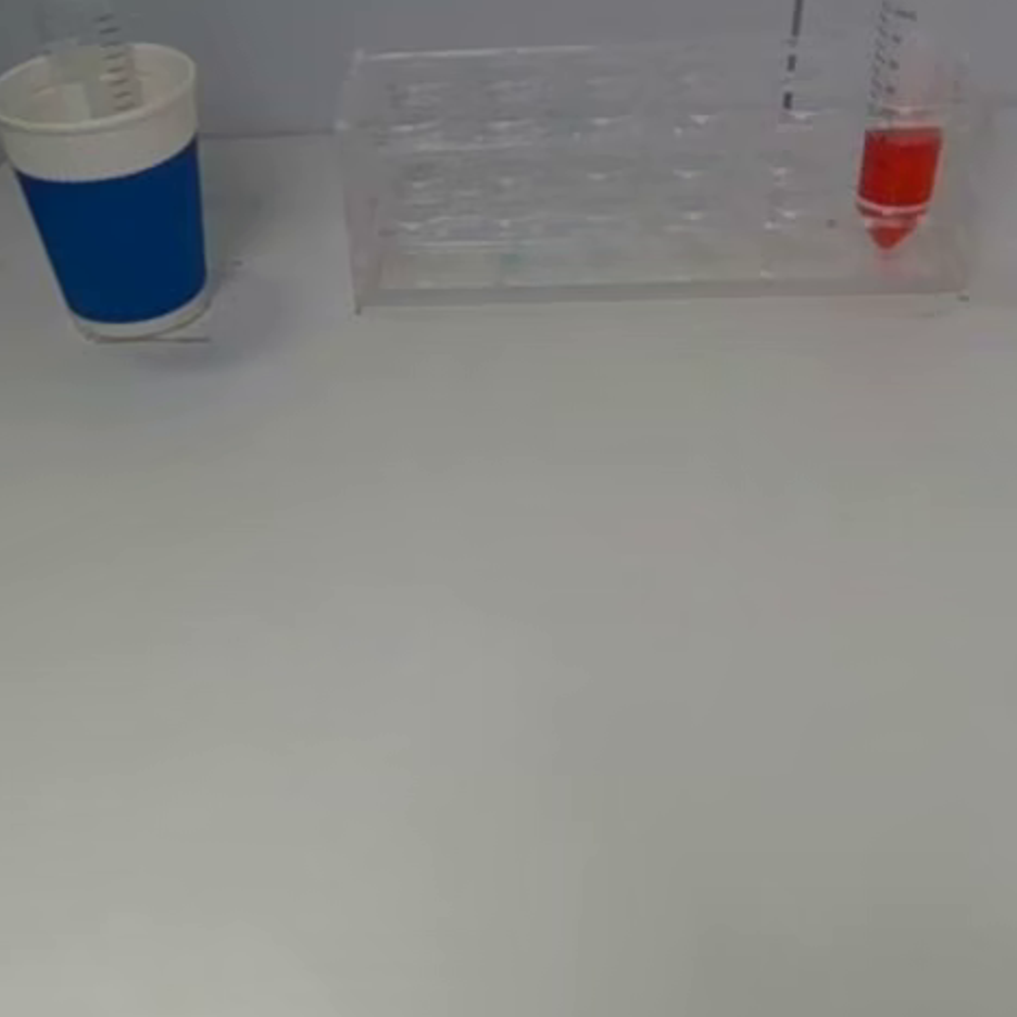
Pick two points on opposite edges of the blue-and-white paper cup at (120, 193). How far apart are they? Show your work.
Real size ≈ 6.3 cm
Opposite edges: (30, 205), (198, 183)
Size in pixels = √((198 − 30)² + (205 − 183)²) = 169 px
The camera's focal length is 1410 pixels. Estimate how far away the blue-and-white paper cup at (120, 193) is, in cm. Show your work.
Depth = focal length × real size ÷ size in pixels = 1410 × 6.3 ÷ 169 = 52.6 cm
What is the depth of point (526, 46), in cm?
65.9
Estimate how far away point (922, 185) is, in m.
0.510
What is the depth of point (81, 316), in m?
0.558
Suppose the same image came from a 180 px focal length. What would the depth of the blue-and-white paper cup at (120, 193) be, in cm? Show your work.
Depth = focal length × real size ÷ size in pixels = 180 × 6.3 ÷ 169 = 6.7 cm
